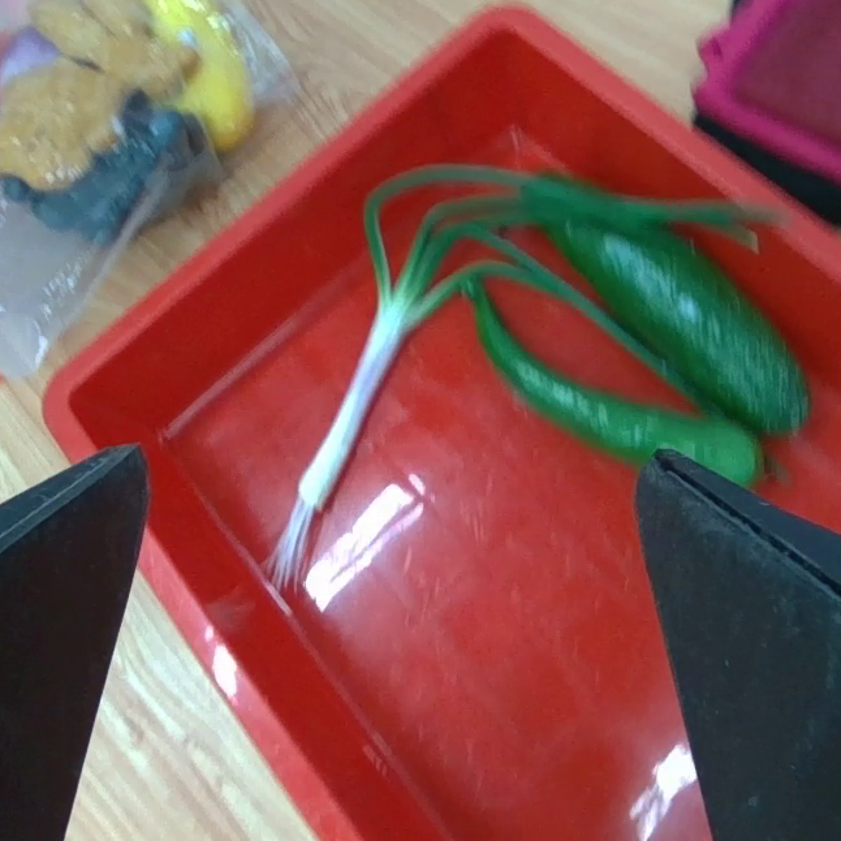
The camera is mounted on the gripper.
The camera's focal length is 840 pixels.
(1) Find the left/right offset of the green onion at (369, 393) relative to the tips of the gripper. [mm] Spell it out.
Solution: Left by ten millimetres
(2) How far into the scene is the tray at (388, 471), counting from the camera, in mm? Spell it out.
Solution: Four hundred eight millimetres
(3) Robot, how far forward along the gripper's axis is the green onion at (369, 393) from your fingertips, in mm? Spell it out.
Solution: One hundred seventy-one millimetres
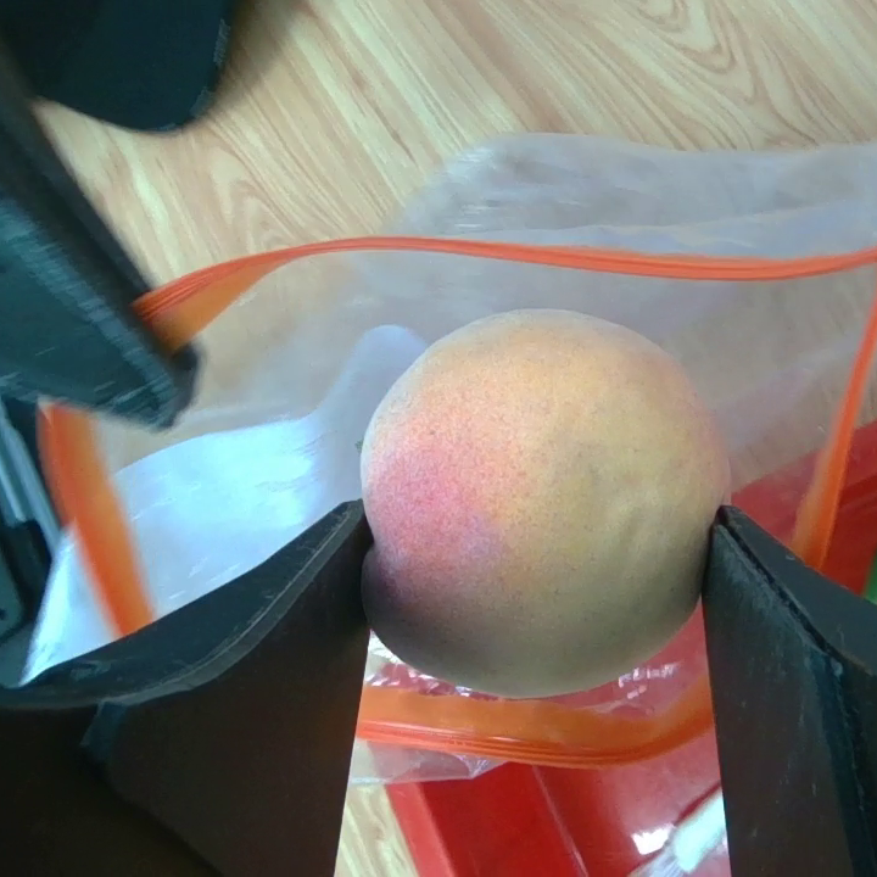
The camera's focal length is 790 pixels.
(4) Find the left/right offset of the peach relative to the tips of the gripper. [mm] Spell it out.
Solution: Right by two millimetres
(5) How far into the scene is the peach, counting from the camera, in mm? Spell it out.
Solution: One hundred seventeen millimetres
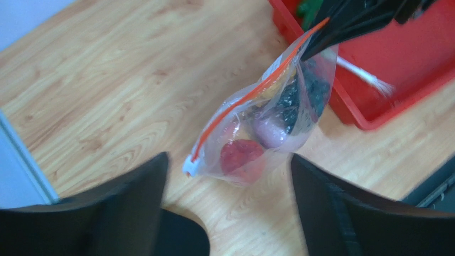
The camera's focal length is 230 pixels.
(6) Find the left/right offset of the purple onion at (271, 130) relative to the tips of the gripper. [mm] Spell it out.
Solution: Right by forty millimetres
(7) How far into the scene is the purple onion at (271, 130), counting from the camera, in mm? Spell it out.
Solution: Two hundred twenty-four millimetres
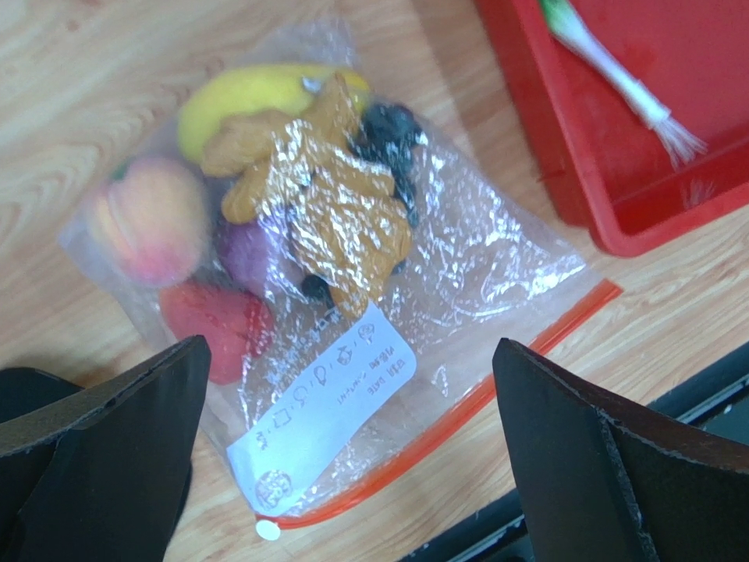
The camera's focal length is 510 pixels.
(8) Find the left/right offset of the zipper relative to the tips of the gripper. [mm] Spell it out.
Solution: Right by sixty-seven millimetres
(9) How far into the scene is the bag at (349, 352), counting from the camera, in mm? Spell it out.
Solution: Two hundred ninety-seven millimetres
